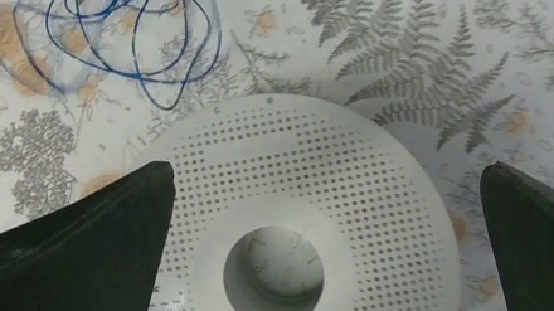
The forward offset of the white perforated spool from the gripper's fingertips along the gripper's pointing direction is 8.7 centimeters.
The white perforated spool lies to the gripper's left.
